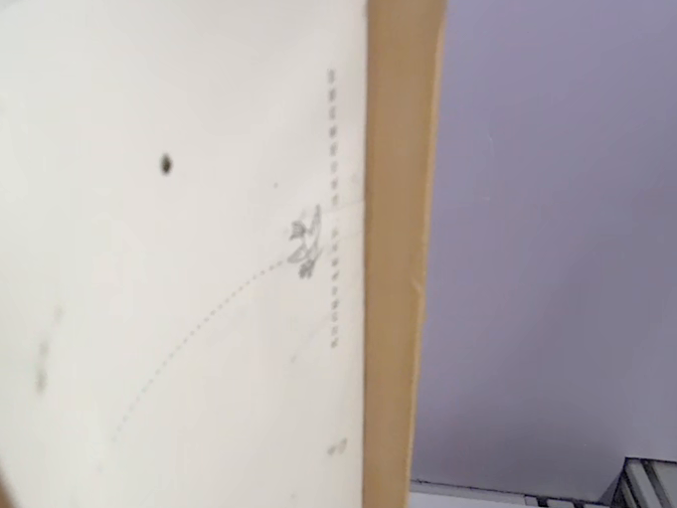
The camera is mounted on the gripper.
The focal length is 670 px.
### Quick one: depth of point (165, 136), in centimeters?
Maybe 8.5 centimeters.

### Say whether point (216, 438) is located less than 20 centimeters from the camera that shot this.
yes

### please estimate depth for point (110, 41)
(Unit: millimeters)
It's roughly 72 millimeters from the lens.

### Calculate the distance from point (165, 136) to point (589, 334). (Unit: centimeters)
approx 59.6 centimeters

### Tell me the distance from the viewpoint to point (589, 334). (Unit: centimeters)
63.2 centimeters.

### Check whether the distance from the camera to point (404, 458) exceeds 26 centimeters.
no

